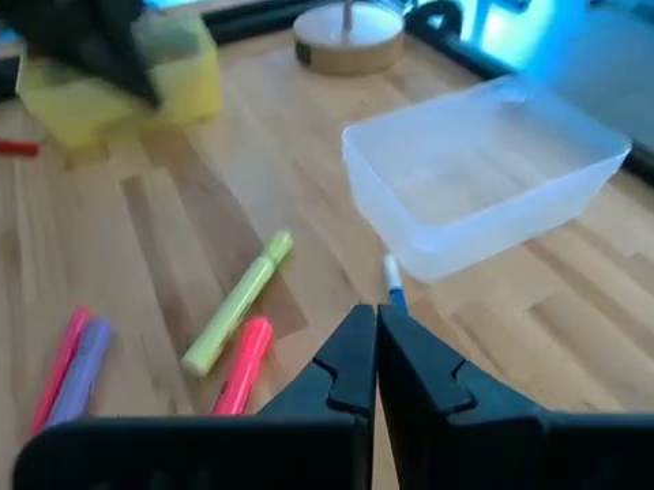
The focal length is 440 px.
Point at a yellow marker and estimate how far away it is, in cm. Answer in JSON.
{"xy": [202, 354], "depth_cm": 27.2}
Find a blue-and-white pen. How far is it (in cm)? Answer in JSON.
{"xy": [390, 267], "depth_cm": 32.4}
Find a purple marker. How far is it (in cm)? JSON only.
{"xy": [70, 406], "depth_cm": 25.3}
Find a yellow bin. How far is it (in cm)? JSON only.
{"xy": [81, 108], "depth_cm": 41.9}
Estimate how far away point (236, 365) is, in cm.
26.9
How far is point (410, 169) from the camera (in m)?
0.397
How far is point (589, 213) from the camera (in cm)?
36.4
